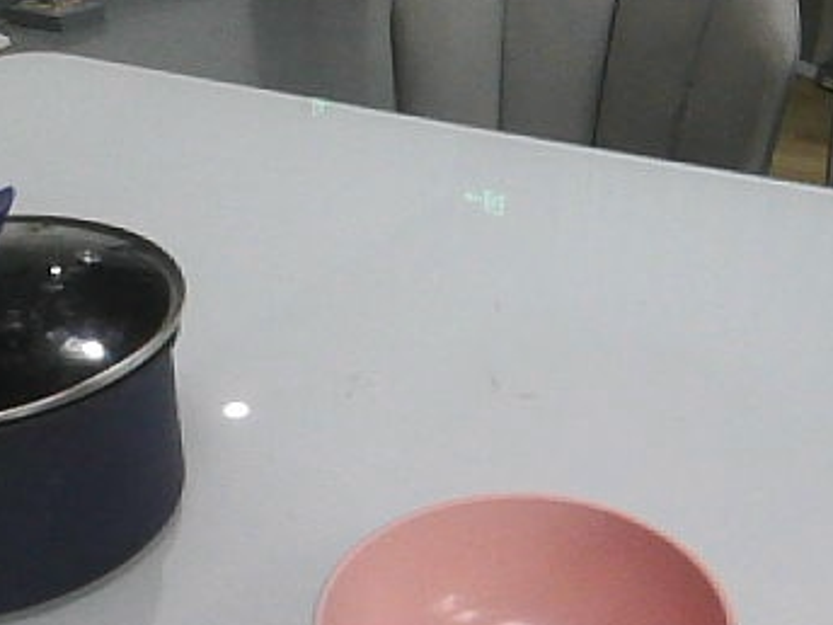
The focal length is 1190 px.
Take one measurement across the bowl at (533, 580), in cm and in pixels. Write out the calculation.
Real size ≈ 13.2 cm
Opposite edges: (315, 621), (726, 611)
Size in the image = √((726 - 315)² + (621 - 611)²) = 411 px
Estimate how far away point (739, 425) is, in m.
0.601
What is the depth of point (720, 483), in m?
0.555
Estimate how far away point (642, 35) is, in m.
1.374
